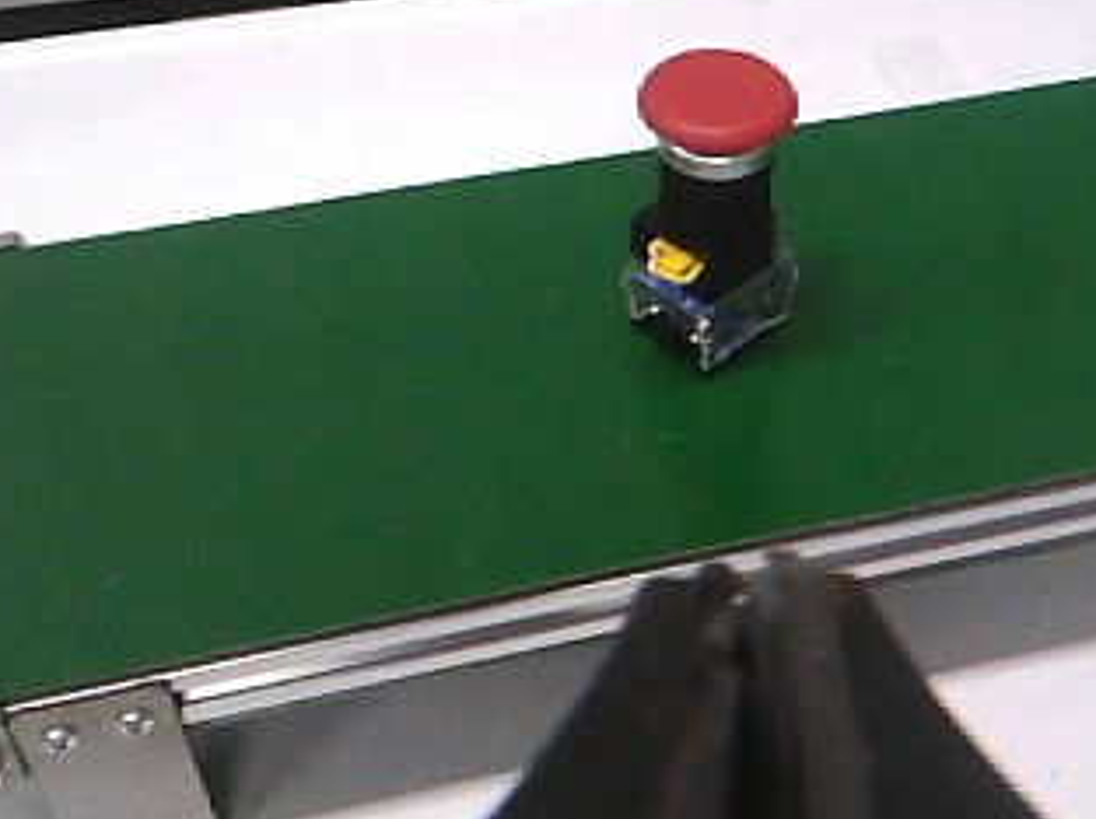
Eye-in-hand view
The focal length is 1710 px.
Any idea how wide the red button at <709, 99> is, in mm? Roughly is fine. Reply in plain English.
Best guess: 37 mm.
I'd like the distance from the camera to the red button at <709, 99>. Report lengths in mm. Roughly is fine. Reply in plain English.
Roughly 401 mm.
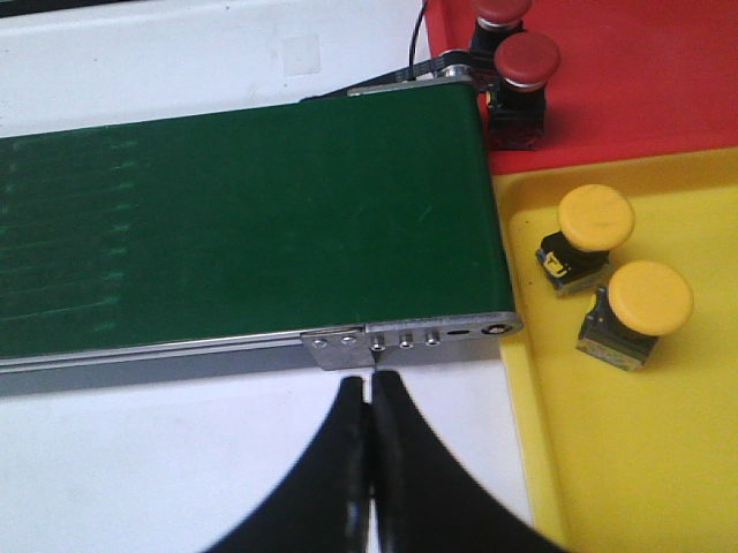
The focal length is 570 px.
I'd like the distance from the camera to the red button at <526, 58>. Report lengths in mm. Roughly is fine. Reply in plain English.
Roughly 339 mm.
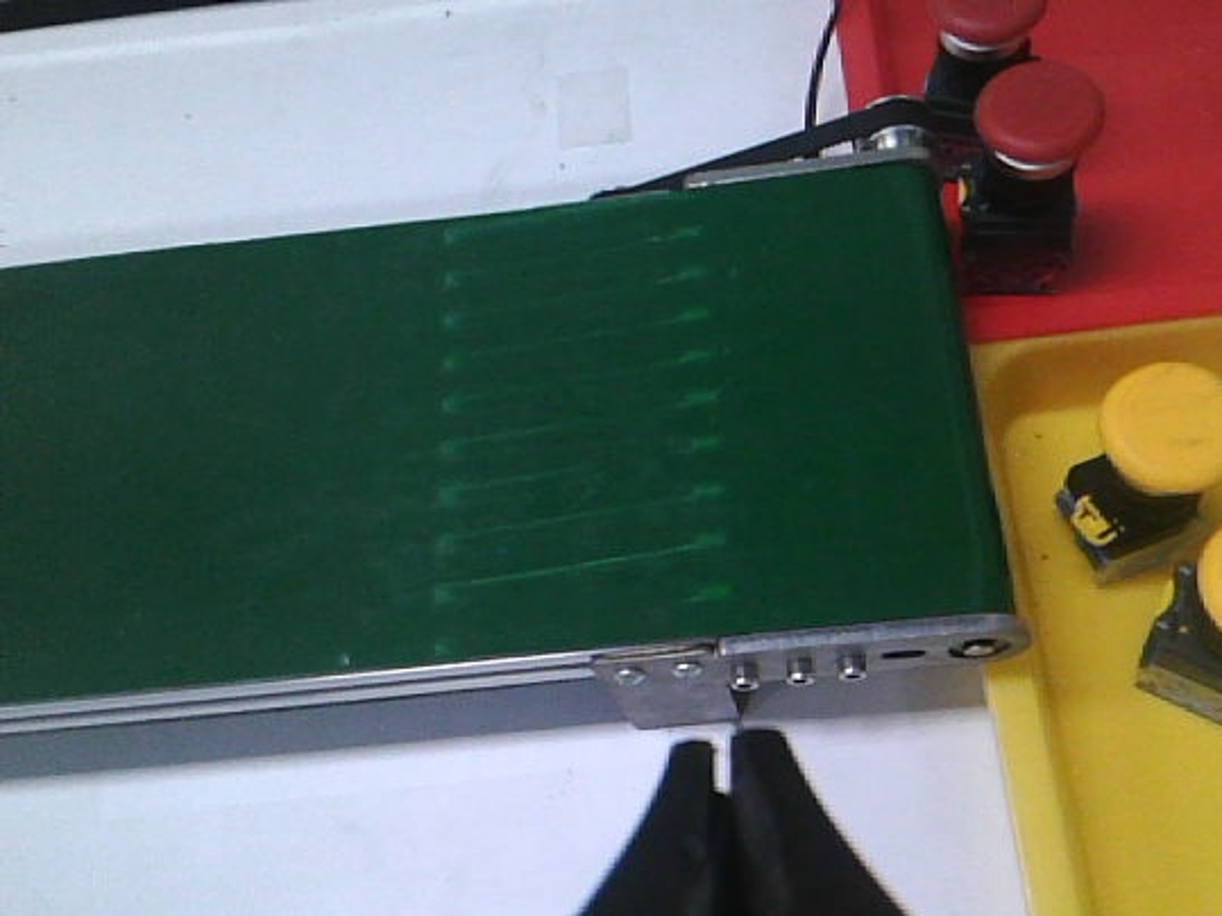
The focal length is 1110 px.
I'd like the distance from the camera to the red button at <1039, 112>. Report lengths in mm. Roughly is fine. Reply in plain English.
Roughly 334 mm.
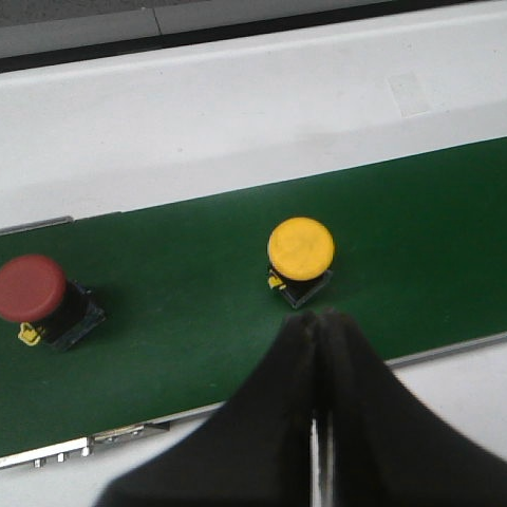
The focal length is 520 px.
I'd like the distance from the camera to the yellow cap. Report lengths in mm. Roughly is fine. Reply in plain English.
Roughly 291 mm.
